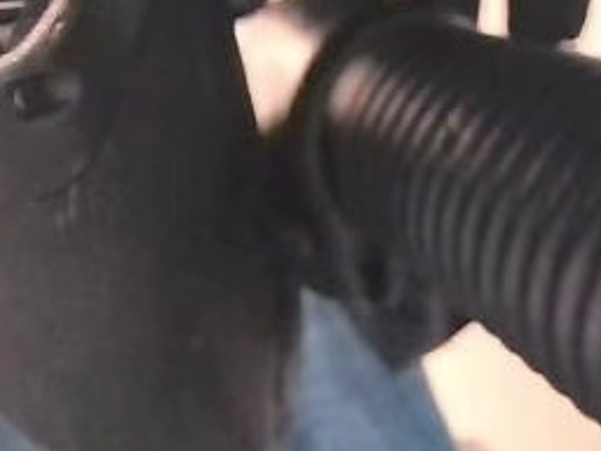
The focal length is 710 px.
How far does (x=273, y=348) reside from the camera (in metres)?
0.090

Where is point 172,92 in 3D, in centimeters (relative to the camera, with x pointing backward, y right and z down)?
(-6.5, -1.2, -1.2)

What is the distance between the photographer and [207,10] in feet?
0.224

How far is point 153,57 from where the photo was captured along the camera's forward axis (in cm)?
6.3

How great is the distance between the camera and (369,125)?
0.256ft

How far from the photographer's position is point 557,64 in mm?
65

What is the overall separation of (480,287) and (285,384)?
0.039 meters

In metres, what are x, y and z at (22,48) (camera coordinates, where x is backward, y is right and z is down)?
(-0.055, -0.021, -0.014)

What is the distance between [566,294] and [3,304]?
51 millimetres

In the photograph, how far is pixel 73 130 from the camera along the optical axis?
0.192 ft

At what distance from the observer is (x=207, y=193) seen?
7.2 cm

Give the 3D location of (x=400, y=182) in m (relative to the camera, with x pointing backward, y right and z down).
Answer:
(-0.073, 0.010, -0.005)

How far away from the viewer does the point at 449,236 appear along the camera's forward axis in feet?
0.221

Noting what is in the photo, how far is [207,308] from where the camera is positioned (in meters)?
0.078

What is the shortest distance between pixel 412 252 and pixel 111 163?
0.105ft
